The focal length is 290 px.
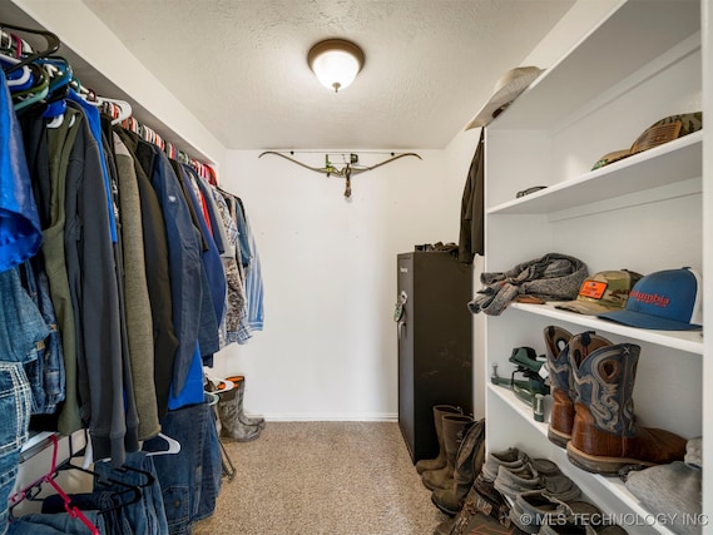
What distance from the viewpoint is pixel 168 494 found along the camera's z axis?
41.6 inches

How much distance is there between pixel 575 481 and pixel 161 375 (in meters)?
1.48

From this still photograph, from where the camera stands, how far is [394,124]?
81.4 inches

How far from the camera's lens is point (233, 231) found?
1.58 m

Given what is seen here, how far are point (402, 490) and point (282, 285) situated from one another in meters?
1.64

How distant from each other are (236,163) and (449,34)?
1.84 meters

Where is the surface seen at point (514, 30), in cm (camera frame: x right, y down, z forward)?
(66, -100, 126)

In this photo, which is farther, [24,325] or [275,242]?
[275,242]

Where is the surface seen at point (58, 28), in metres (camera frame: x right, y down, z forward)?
(-1.05, -0.84, 1.00)

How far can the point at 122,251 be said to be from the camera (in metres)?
0.78

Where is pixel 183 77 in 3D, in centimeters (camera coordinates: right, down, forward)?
(-92, -101, 153)

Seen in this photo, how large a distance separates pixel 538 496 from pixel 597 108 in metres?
1.35

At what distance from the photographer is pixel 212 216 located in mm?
1222

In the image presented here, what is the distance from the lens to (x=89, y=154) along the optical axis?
70 cm

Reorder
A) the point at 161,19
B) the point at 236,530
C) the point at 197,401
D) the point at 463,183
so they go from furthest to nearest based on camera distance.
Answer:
the point at 463,183 > the point at 236,530 > the point at 161,19 > the point at 197,401

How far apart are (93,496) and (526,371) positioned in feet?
5.04

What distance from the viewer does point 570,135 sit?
3.79ft

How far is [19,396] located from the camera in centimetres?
55

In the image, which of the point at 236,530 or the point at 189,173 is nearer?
the point at 189,173

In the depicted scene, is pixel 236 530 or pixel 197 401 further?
pixel 236 530

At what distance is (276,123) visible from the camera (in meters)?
2.03

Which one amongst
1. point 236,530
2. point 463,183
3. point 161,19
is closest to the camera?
point 161,19

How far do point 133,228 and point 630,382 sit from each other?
135 cm
